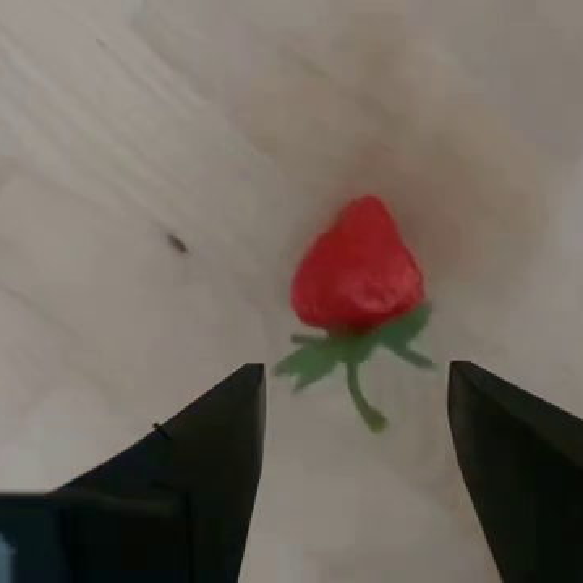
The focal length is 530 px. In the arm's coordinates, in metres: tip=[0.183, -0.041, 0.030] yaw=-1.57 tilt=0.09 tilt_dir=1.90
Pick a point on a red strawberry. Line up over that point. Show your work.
Red strawberry: at (352, 269)
Going straight down, the gripper lands at: (356, 342)
Error right in the picture ≈ -0.001 m
Error up in the picture ≈ 0.018 m
Picture right, in the arm's axes = (cos(yaw), sin(yaw)) = (cos(-1.57), sin(-1.57)) = (0.001, -1.000)
Picture up, in the arm's axes = (-sin(yaw), cos(yaw)) = (1.000, 0.001)
Move = error right × picture right + error up × picture up = -0.001 × (0.001, -1.000) + 0.018 × (1.000, 0.001) = (0.018, 0.001) m
Target = tip + move = (0.183, -0.041) + (0.018, 0.001) = (0.201, -0.040) m
Length of the move = √(0.018² + 0.001²) = 0.018 m
Lined up before the move (within 0.02 m)? 0.018 < 0.02, so yes
